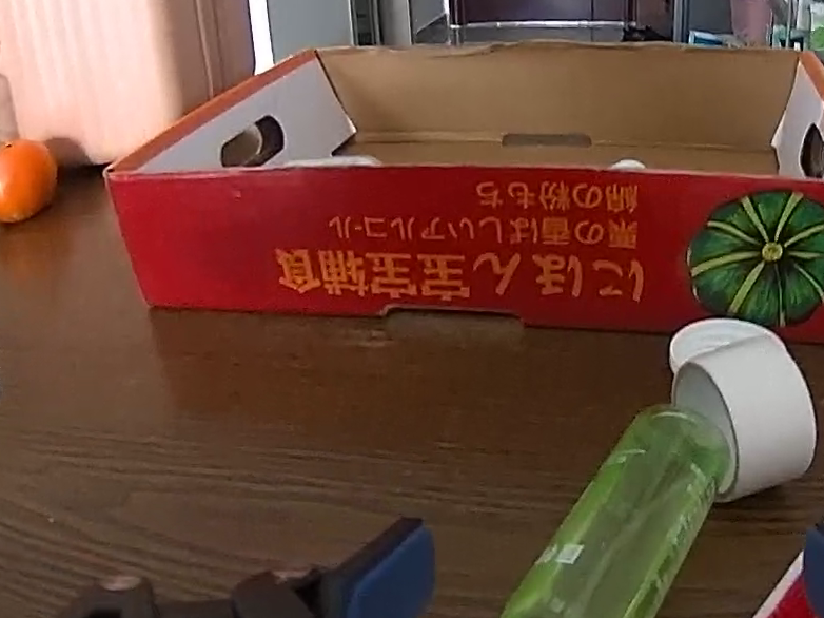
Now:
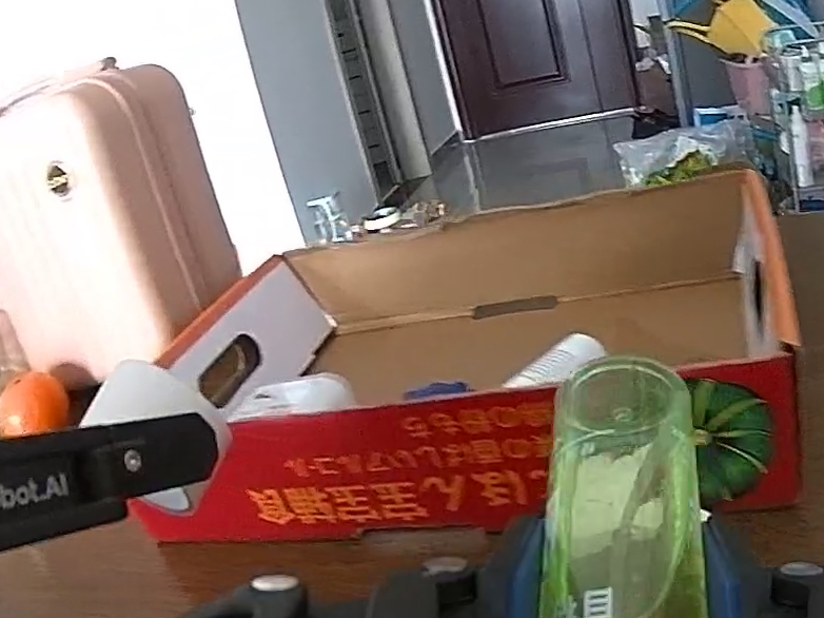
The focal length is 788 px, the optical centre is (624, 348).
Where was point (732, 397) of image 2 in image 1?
[814, 216]
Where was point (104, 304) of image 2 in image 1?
[117, 77]
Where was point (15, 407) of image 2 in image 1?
out of view
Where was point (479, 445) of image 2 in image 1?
[550, 224]
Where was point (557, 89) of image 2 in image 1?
out of view
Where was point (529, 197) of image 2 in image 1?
hidden
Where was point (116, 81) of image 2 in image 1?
out of view
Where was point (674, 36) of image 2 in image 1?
out of view
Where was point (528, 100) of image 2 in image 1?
out of view
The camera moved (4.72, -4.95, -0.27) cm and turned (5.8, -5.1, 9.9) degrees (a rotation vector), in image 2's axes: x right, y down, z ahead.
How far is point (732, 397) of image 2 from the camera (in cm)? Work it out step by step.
Match in image 1: (814, 216)
Lens distortion: small
Without the rotation = (814, 216) rotated by (-5.8, 5.1, -9.9) degrees = (867, 257)
Shift in y = 257 - 397 = -140 px
Pixels from centre = 257 - 348 = -91 px
Depth = (focal length × move down - pixels from centre × move ahead) / shift = (788 × (-4.95) - (-91) × (-0.27)) / (-140) = (-3900.6 - 24.57) / (-140) = -3925.17 / (-140) = 28.0 cm
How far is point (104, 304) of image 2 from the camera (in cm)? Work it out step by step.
Match in image 1: (117, 77)
Lens distortion: too large to triangulate
Estimated depth ≈ 48.7 cm
